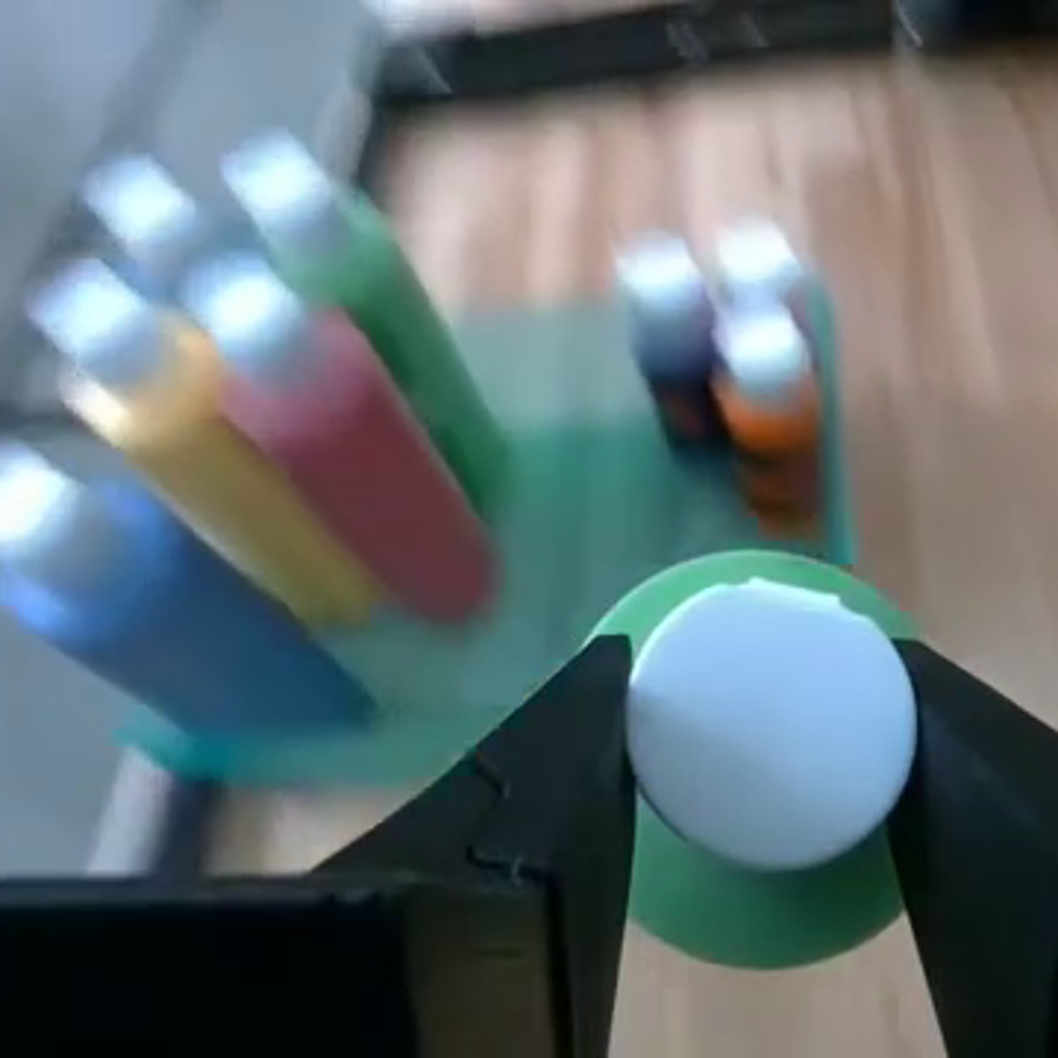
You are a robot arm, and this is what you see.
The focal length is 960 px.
Q: With focus locked on the yellow-orange bottle at (765, 380), does the white cap at (771, 709) sit in front of the focus or behind the focus?
A: in front of the focus
Q: Stretching a string straight from the camera to each, which of the white cap at (771, 709) or the pink bottle at (315, 407) needs less string?
A: the white cap
Q: Which way would a fan aimed from the yellow-orange bottle at (765, 380) at the green bottle at (342, 263) push the air, left or right as seen by the camera?
A: left
Q: If the yellow-orange bottle at (765, 380) started tipping sideways toward the green bottle at (342, 263), which side of the yellow-orange bottle at (765, 380), right or left as the camera sees it, would need a brace?
A: left
Q: If this camera image were flipped horizontally once, which side of the white cap at (771, 709) would the pink bottle at (315, 407) be on: left or right?
A: right
